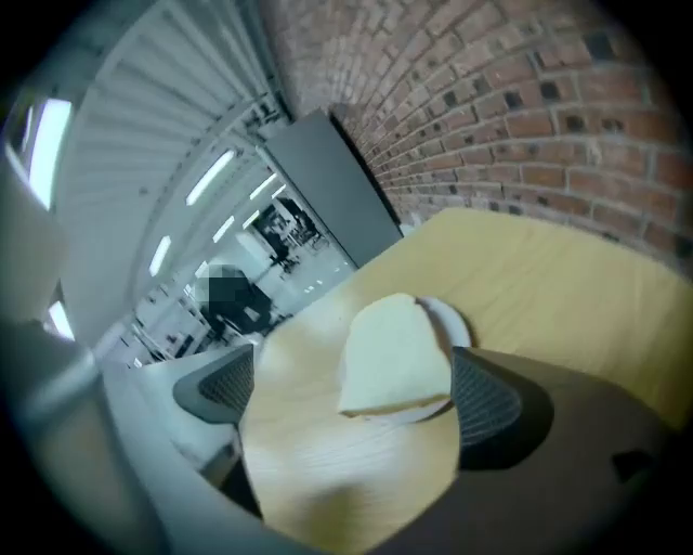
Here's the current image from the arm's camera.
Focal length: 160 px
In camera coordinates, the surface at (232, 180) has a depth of 3.51 m.
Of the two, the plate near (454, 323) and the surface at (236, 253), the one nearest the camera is the plate near (454, 323).
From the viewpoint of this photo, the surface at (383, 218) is 1.36 m away.
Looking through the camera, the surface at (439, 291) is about 0.20 m away.
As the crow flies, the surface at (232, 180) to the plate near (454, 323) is 5.36 m.
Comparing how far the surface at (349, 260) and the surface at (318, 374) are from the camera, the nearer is the surface at (318, 374).
